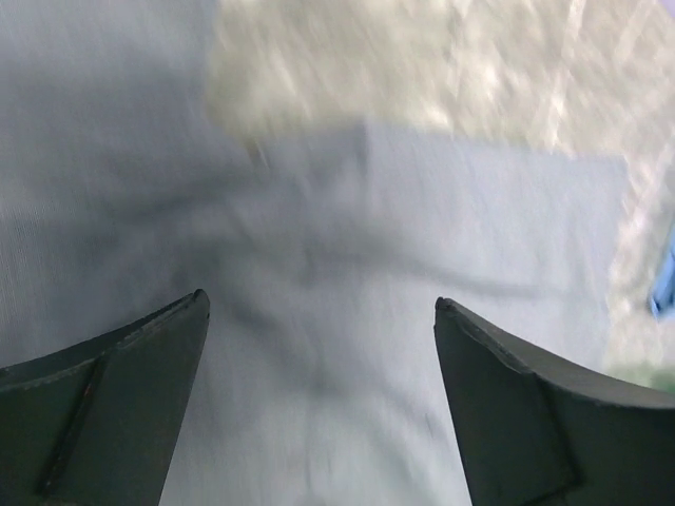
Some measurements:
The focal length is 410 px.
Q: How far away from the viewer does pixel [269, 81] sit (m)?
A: 0.154 metres from the camera.
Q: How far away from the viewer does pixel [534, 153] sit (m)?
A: 0.260 metres from the camera.
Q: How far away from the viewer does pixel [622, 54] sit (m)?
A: 0.289 metres from the camera.
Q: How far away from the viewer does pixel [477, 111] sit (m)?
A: 0.221 metres from the camera.
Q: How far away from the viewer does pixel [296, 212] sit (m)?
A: 0.175 metres from the camera.
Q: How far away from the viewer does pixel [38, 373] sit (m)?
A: 0.076 metres from the camera.
